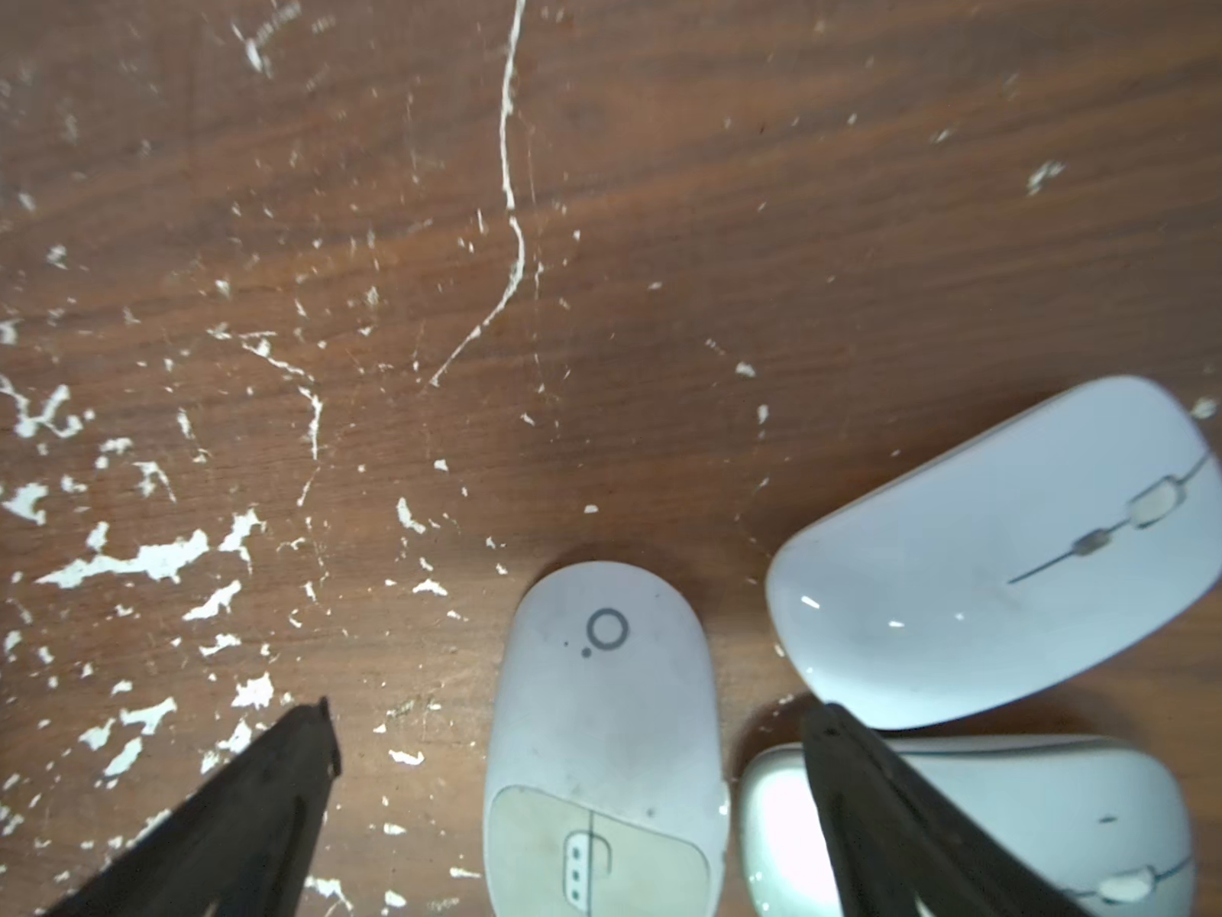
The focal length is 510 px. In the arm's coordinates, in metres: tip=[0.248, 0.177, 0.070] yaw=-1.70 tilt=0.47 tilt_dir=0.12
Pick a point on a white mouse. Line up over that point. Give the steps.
White mouse: at (604, 778)
Going straight down, the gripper lands at: (576, 664)
Gap right in the picture ≈ 0.008 m
Gap up in the picture ≈ -0.021 m
Picture right, in the arm's axes = (cos(yaw), sin(yaw)) = (cos(-1.70), sin(-1.70)) = (-0.129, -0.992)
Picture up, in the arm's axes = (-sin(yaw), cos(yaw)) = (0.992, -0.129)
Move = gap right * picture right + gap up * picture up = 0.008 * (-0.129, -0.992) + (-0.021) * (0.992, -0.129) = (-0.022, -0.005) m
New position = tip + move = (0.248, 0.177) + (-0.022, -0.005) = (0.226, 0.172) m
Length of the move = sqrt((-0.022)^2 + (-0.005)^2) = 0.023 m
Lined up before the move (within 0.02 m)? 0.023 >= 0.02, so no
